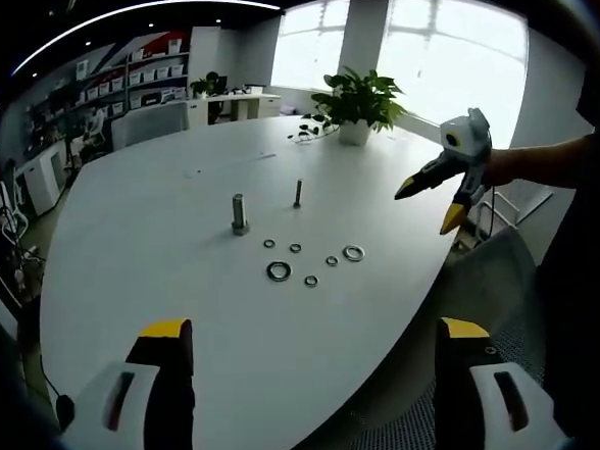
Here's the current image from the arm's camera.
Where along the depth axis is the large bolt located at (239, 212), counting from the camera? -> 333 mm.
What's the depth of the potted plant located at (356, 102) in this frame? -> 740 mm.
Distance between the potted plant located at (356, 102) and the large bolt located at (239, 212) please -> 699 mm.
